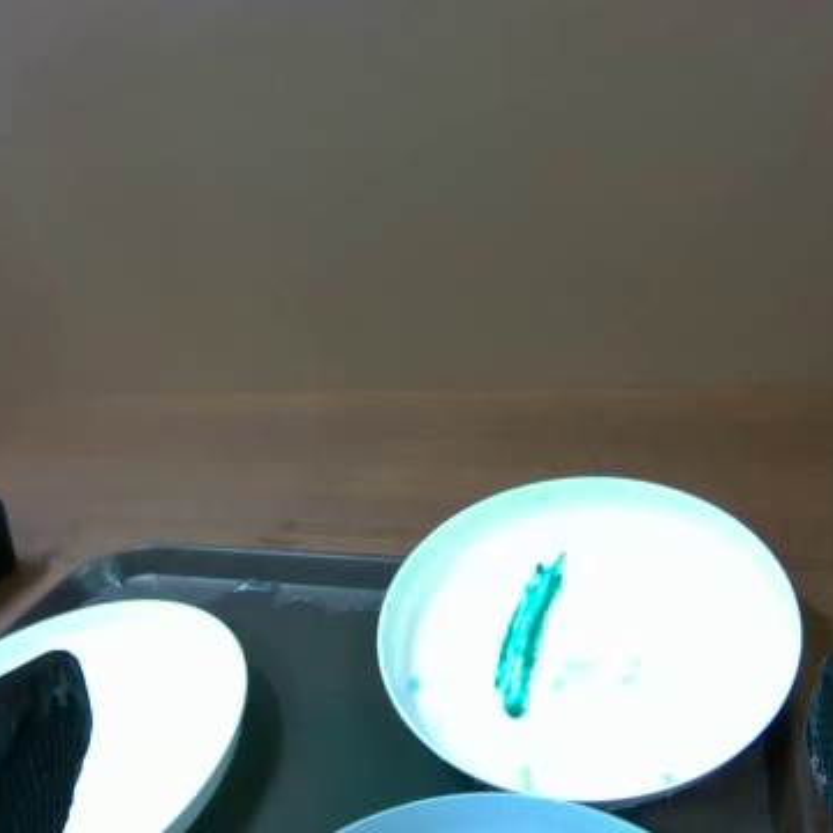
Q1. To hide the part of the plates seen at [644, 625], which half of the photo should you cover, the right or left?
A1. right

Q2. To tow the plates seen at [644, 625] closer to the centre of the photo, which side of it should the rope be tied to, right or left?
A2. left

